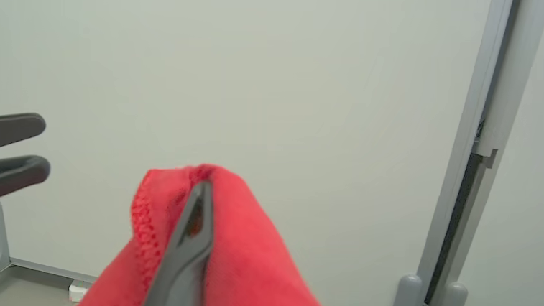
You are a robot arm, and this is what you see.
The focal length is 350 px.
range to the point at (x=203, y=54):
634 millimeters
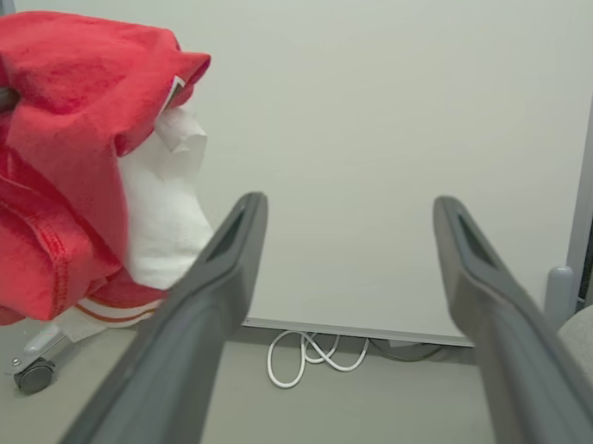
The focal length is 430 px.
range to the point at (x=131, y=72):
197 millimeters
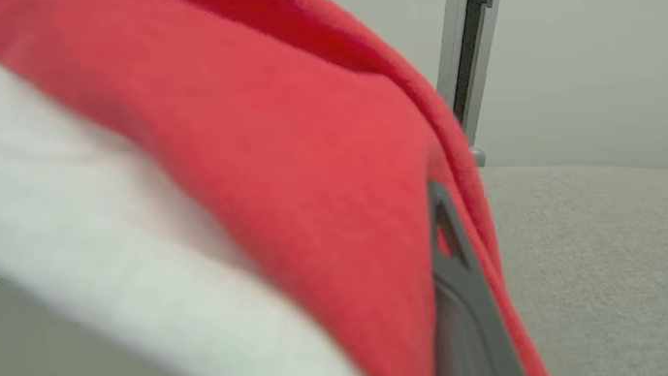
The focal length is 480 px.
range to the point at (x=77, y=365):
720 millimeters
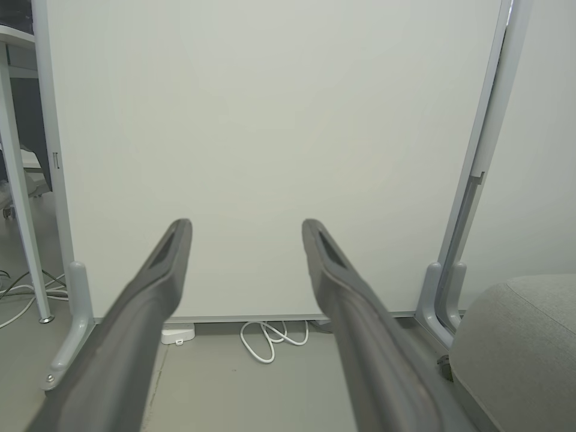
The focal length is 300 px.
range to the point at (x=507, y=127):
768 millimeters
